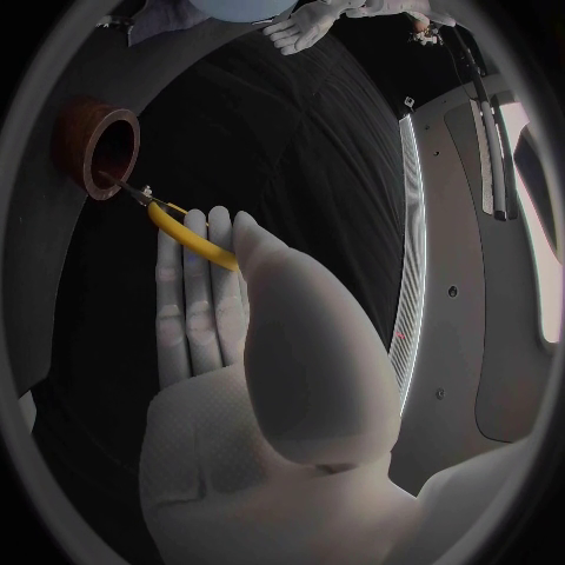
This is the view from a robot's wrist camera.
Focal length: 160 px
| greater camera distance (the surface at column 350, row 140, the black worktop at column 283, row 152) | the surface at column 350, row 140 |
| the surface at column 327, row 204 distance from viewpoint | 79.1 centimeters |
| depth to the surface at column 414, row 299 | 103.3 centimeters |
